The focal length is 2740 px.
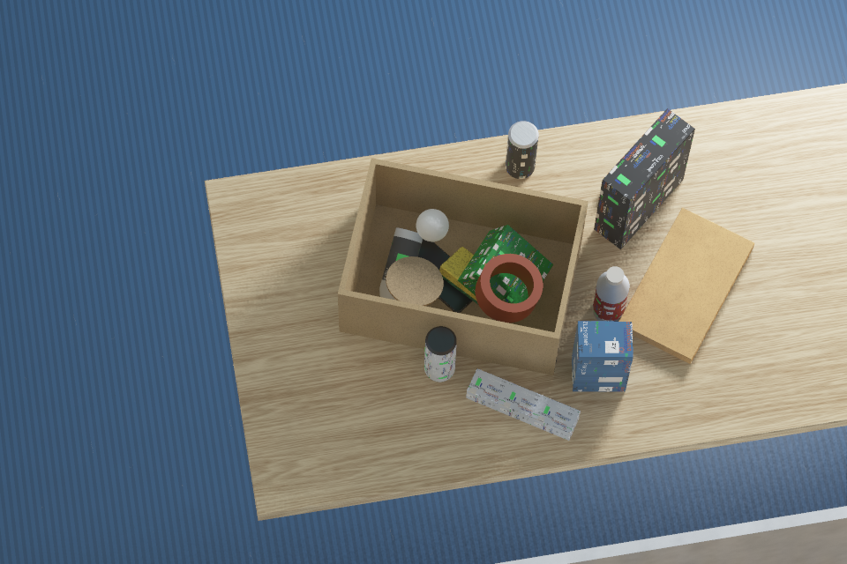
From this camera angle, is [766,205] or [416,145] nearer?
[766,205]

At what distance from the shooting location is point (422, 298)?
4.703m

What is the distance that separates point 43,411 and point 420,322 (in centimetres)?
115.3

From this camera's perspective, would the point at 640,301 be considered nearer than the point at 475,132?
Yes

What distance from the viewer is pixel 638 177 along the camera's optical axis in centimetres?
466.6

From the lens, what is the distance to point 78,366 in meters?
5.541

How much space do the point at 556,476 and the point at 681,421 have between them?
781 mm

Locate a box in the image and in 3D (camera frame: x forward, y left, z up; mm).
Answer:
(643, 178), at (4665, -374, 176)

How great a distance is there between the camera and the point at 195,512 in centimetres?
542.2

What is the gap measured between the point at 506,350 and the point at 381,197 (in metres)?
0.373

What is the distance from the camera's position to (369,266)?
4818 millimetres

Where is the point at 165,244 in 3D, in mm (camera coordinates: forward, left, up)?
(5648, 531, 77)

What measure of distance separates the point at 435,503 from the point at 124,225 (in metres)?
0.879

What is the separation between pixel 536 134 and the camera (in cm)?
477.9

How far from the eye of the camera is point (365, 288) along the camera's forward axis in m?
4.802

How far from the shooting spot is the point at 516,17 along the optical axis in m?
5.866

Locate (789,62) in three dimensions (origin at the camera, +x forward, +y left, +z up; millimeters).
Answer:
(5832, -777, 468)
